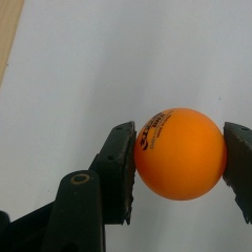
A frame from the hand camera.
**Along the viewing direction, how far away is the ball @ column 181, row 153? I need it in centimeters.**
7.5 centimeters

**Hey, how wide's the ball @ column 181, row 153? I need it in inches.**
1.4 inches

